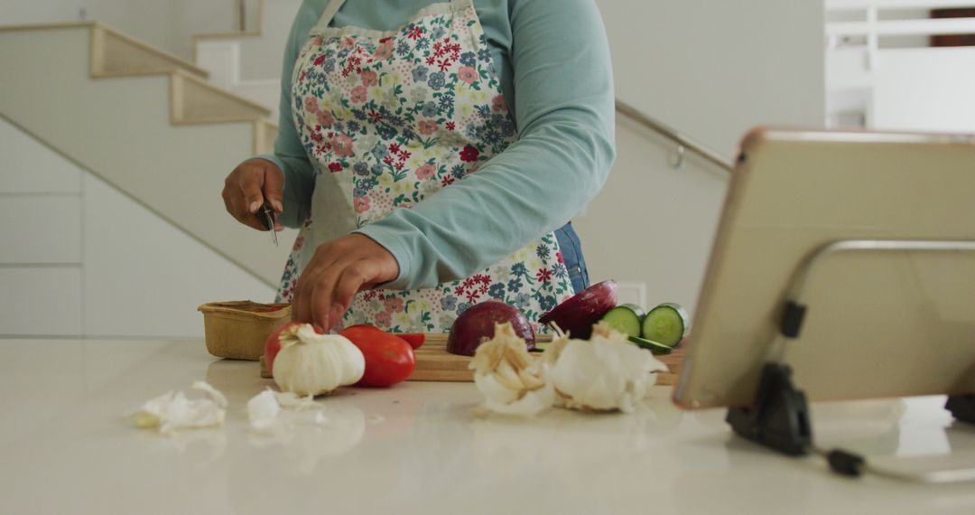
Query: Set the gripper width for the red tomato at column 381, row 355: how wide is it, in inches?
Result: 2.9 in
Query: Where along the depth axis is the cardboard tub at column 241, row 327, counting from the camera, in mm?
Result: 1551 mm
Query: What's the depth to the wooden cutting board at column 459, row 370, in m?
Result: 1.412 m
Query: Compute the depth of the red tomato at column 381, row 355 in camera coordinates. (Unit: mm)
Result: 1341 mm
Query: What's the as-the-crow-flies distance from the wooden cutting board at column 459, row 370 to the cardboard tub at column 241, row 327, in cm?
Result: 28.1 cm
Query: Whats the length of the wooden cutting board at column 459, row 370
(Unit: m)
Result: 0.419 m
